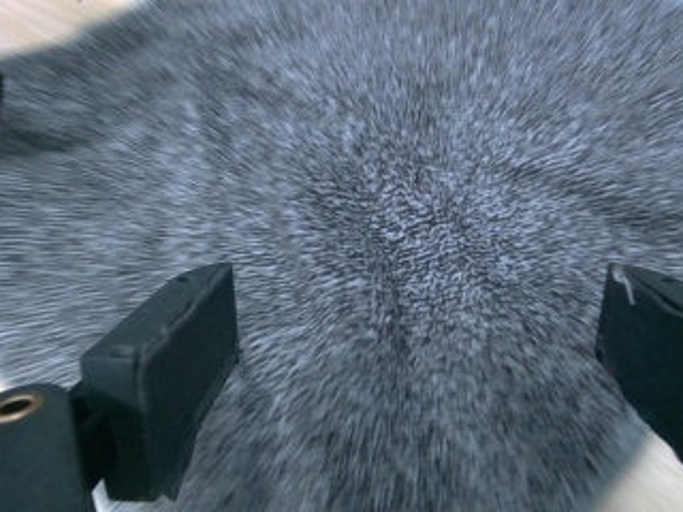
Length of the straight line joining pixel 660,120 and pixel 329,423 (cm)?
approx 15 centimeters
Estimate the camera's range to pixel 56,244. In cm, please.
About 17 centimeters.
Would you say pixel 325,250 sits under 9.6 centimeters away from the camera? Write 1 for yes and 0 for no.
0
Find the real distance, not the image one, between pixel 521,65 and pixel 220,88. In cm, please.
The distance is about 12 centimeters.
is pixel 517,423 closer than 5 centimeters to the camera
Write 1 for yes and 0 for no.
0
